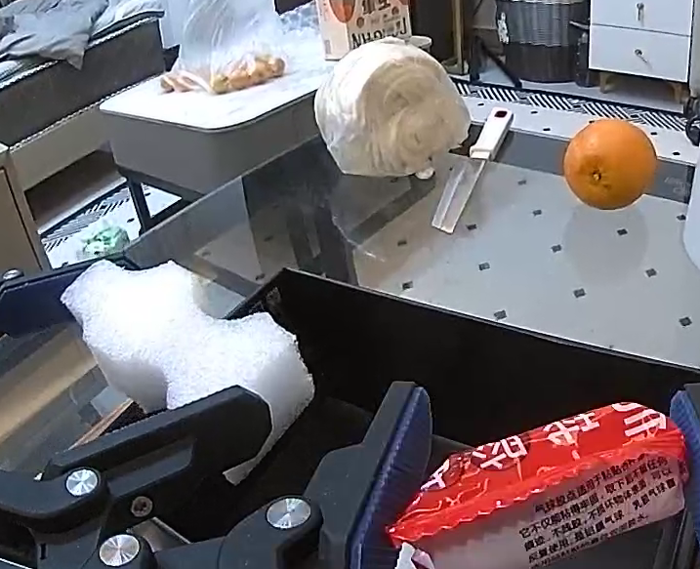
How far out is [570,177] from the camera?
1.227 ft

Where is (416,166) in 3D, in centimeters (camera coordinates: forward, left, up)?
(46.6, -5.1, 9.3)

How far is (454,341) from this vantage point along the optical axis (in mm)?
204

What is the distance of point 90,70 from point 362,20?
3.256ft

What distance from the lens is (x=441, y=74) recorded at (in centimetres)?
47.5

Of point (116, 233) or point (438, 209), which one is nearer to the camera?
point (438, 209)

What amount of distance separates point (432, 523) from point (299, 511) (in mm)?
21

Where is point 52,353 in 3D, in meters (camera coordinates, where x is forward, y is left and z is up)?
(0.362, 0.202, -0.046)

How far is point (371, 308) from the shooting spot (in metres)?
0.225

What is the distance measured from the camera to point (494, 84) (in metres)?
2.059

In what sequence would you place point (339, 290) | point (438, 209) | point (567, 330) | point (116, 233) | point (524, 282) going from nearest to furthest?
point (339, 290)
point (567, 330)
point (524, 282)
point (438, 209)
point (116, 233)

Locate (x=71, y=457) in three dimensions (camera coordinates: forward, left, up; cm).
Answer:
(11.1, 6.0, -3.4)

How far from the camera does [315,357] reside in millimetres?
254

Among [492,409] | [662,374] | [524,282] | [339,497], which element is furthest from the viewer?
[524,282]

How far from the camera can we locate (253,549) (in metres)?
0.078

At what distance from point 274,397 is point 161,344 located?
0.039m

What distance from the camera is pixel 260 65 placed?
111.4 centimetres

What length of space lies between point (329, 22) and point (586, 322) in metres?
1.013

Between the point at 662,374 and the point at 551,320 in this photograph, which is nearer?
the point at 662,374

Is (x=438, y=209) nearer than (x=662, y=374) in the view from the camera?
No

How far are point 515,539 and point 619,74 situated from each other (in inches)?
79.00

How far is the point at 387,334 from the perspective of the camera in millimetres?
225

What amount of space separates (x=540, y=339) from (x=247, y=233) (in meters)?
0.300
